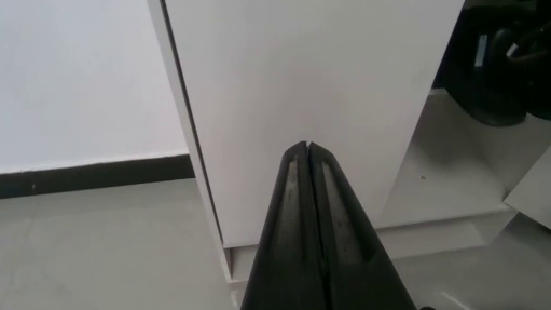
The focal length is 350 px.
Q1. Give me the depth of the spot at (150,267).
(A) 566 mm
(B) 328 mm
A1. A

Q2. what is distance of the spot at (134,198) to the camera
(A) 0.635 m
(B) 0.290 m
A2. A

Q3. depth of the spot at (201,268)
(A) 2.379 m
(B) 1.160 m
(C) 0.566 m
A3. C

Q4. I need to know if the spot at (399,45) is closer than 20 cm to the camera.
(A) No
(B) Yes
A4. A

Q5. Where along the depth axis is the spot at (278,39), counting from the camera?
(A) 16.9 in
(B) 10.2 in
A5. B

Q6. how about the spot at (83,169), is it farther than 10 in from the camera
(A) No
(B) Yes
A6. B

